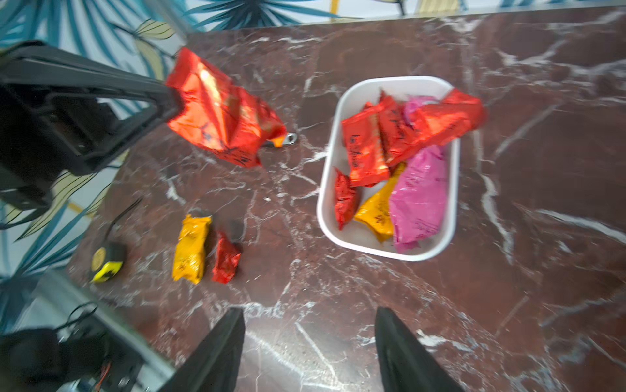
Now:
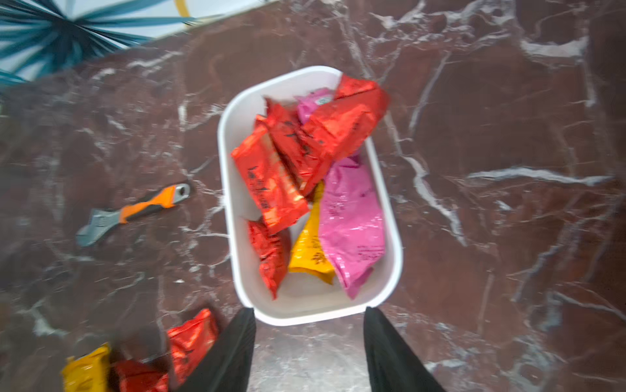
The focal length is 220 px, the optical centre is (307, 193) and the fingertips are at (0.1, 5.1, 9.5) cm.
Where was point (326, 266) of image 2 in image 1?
[383, 227]
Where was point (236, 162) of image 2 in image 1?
[343, 128]
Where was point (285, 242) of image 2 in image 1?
[357, 198]
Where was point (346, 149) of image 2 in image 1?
[436, 141]
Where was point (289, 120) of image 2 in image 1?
[395, 110]
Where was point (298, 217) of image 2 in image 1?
[376, 181]
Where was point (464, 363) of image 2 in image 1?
[472, 351]
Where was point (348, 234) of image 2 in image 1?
[412, 206]
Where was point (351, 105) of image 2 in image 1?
[454, 110]
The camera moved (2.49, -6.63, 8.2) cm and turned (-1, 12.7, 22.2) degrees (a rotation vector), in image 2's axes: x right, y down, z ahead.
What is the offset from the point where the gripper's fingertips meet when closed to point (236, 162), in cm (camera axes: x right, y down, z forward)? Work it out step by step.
In image 1: (343, 128)
Lens distortion: small, but non-square pixels can throw off triangulation
Depth by eye ≈ 25.8 cm
Right of the camera ≈ -8.4 cm
Down from the camera ≈ -3.4 cm
From the fingertips = (right, down, depth) - fingertips = (-8.4, -3.4, 25.8) - (0.1, 5.1, 9.5) = (-8.5, -8.5, 16.3) cm
Between the fingers? no
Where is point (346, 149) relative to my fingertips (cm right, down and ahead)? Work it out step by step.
In image 1: (436, 141)
Lens distortion: small
With the camera's turn undone = (436, 141) rotated by (1, -12.7, -22.2) degrees = (352, 109)
Parallax in y = 109 - 149 = -40 px
Pixels from centre = 109 - 193 = -84 px
Depth = (focal length · move down - pixels from centre · move ahead) / parallax = (220 · (-6.63) - (-84) · 8.2) / (-40) = (-1458.6 - (-688.8)) / (-40) = -769.8 / (-40) = 19.2 cm
Right of the camera ≈ 3.4 cm
Down from the camera ≈ -3.6 cm
From the fingertips = (right, down, depth) - fingertips = (3.4, -3.6, 19.2) - (0.1, 5.1, 9.5) = (3.3, -8.7, 9.7) cm
Between the fingers? no
